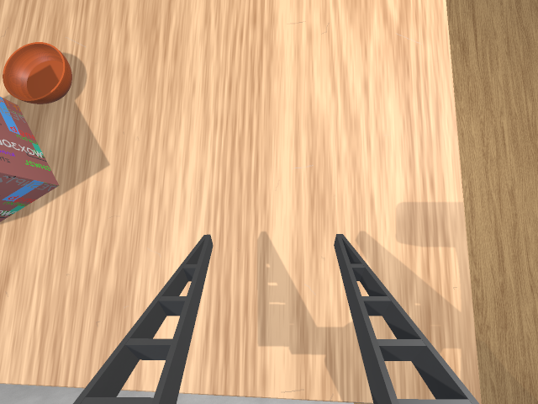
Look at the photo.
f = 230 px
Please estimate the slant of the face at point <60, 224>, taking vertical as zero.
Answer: 90 deg
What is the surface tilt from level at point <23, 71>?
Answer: 58 deg
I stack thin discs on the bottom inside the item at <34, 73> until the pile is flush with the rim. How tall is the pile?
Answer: 0.6 inches
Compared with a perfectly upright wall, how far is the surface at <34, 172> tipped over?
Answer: 0 deg
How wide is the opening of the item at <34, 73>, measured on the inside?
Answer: 2.2 inches
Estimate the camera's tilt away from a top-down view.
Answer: 8 deg
